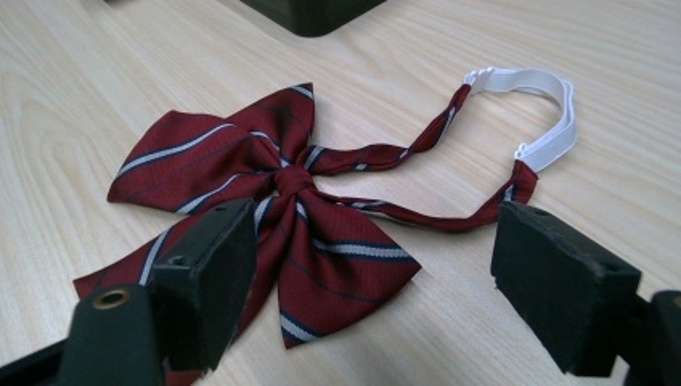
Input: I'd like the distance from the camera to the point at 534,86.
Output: 0.200 meters
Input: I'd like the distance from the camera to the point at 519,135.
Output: 0.182 meters
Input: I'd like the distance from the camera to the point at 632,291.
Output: 0.062 meters
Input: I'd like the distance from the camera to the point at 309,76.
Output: 0.218 meters
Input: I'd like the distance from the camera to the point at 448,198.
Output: 0.163 meters
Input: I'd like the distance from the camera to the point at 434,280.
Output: 0.141 meters
